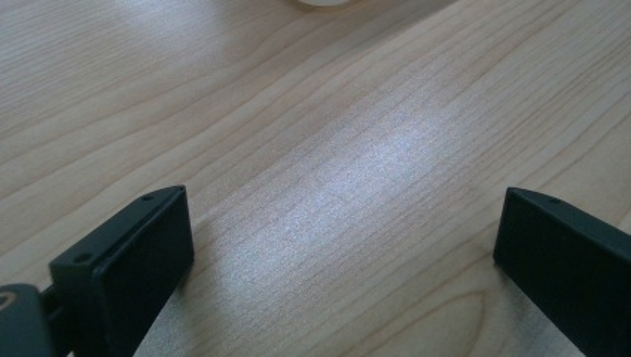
The estimated depth of point (29, 176) from the camera is 11 centimeters.
The Euclidean distance from point (238, 142) to point (81, 60) measures 8 centimeters.
The distance from the camera to point (468, 214) is 10 centimeters.
The scene depth at point (570, 174) is 11 centimeters.
The scene depth at point (81, 60) is 14 centimeters.
Looking through the camera, point (228, 109) is about 12 centimeters away.
